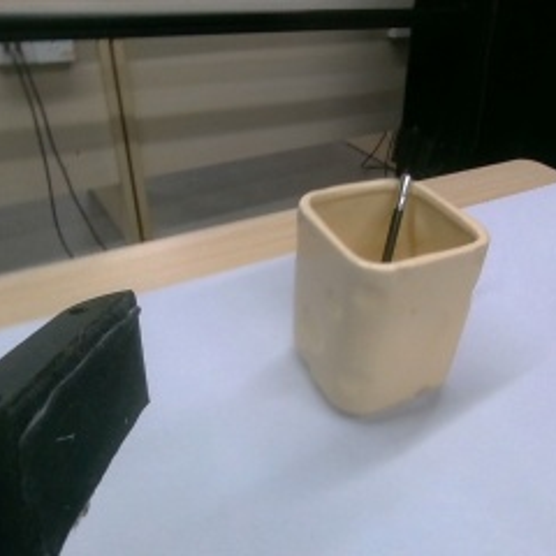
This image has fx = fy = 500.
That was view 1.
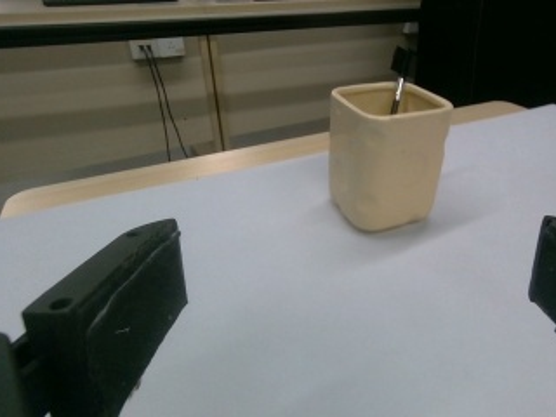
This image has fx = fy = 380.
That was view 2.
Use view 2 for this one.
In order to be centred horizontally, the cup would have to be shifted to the left.
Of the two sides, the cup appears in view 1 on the right.
